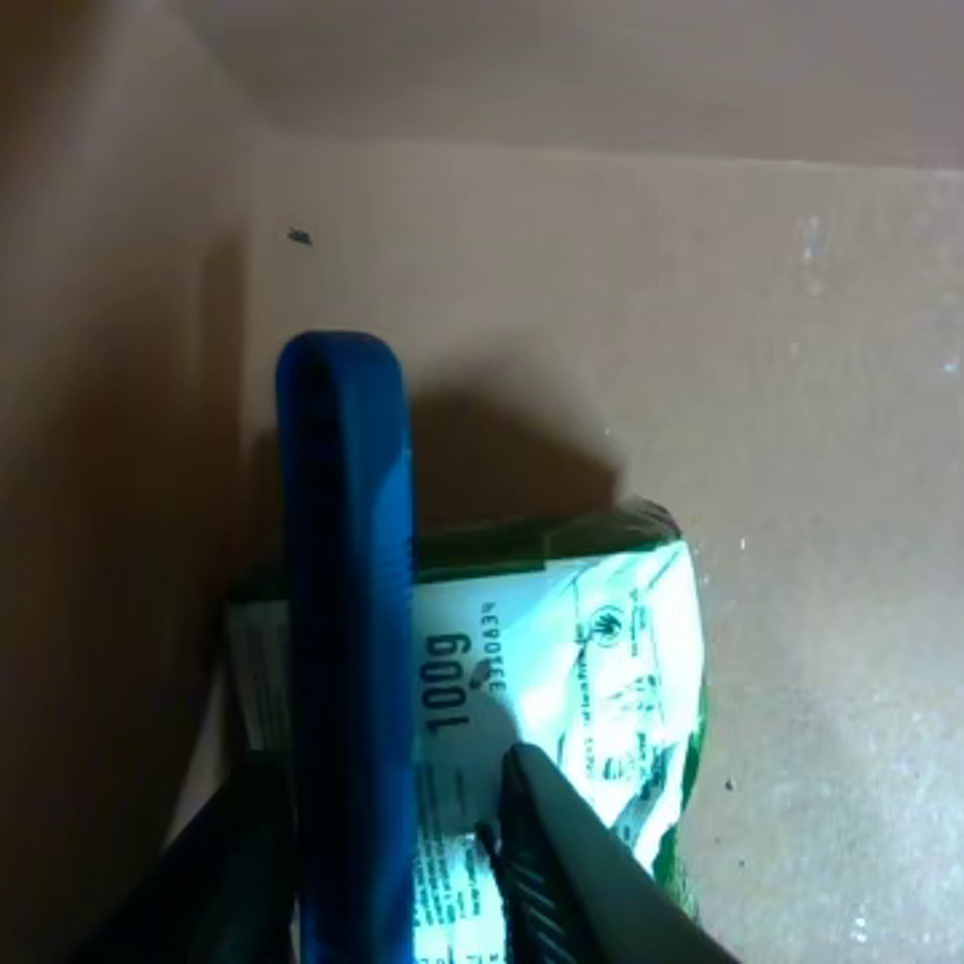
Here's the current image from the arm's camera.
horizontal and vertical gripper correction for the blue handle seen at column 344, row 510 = Left: 0.2 inches, up: 1.3 inches.
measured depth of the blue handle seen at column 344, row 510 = 3.3 inches.
